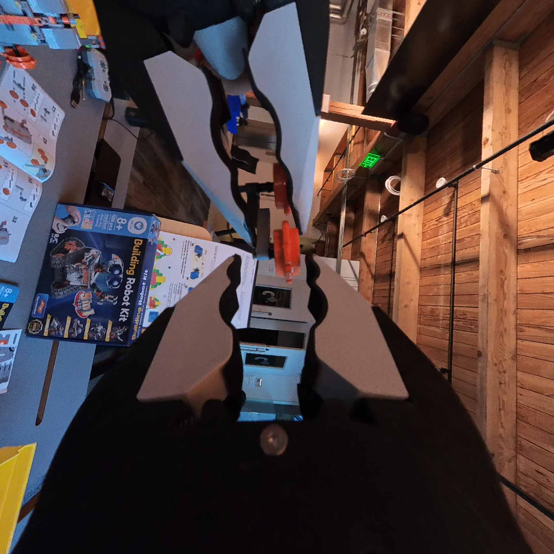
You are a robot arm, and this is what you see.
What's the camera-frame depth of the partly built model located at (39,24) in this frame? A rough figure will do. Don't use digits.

thirty-five centimetres

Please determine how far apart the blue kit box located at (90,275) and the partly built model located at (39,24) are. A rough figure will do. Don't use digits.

forty-three centimetres

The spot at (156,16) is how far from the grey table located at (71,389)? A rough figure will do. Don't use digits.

ninety-two centimetres

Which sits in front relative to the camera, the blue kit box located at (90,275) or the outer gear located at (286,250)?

the outer gear

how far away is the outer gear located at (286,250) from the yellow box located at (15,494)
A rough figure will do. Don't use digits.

seventy-three centimetres

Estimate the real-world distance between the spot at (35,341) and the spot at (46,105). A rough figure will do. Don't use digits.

fifty-three centimetres

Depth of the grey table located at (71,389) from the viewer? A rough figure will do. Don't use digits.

sixty-eight centimetres

